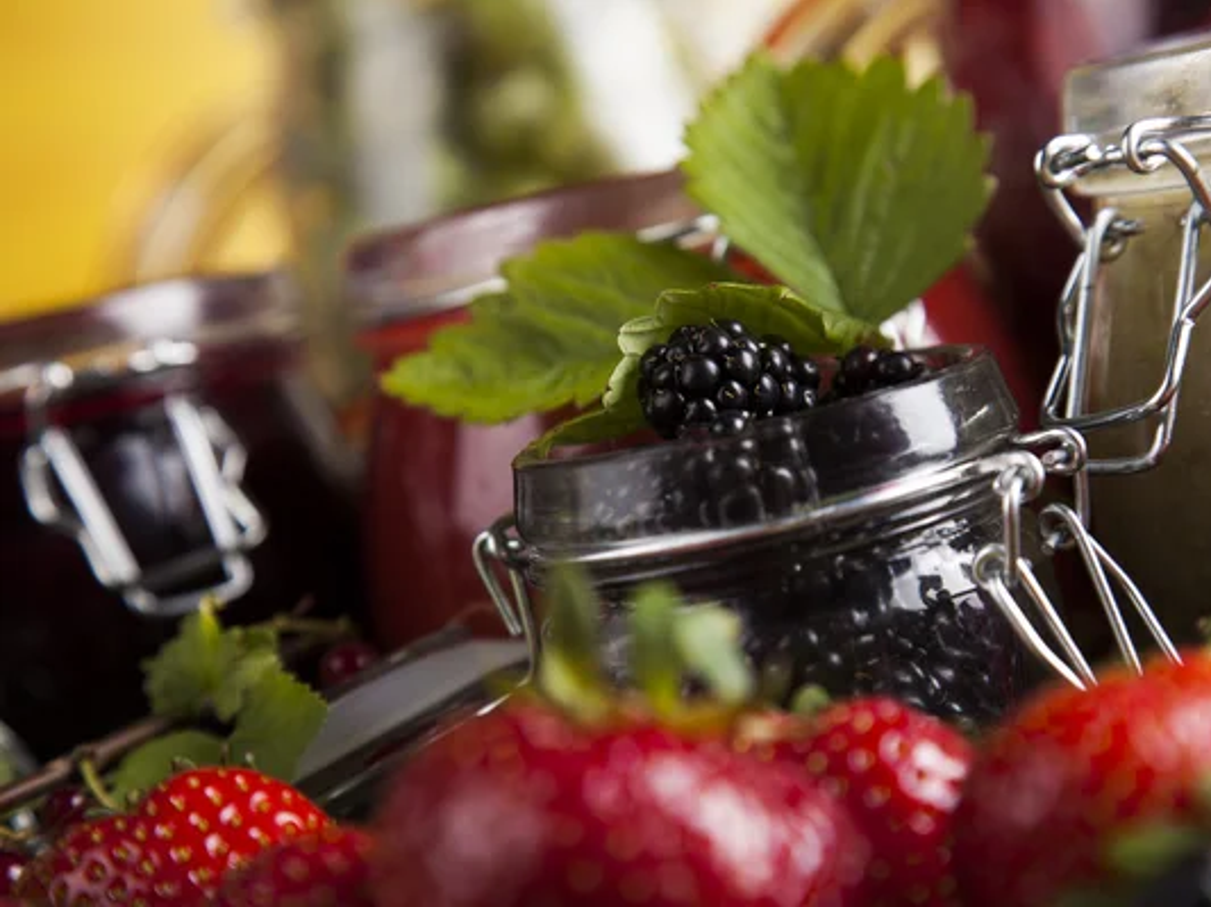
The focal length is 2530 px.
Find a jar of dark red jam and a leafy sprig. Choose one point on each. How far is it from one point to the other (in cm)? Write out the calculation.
Jar of dark red jam: at (478, 460), depth ~ 43.3 cm
Leafy sprig: at (775, 198), depth ~ 38.0 cm
Gap in the image plane ~ 6.3 cm
Depth gap = 43.3 - 38.0 = 5.3 cm
Straight-line distance = sqrt(gap in the image plane**2 + depth gap**2) = sqrt(6.3**2 + 5.3**2) = 8.2 cm
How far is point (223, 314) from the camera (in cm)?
50.7
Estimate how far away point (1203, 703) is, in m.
0.24
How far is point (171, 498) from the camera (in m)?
0.48
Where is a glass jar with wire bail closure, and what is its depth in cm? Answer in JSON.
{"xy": [830, 537], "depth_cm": 28.9}
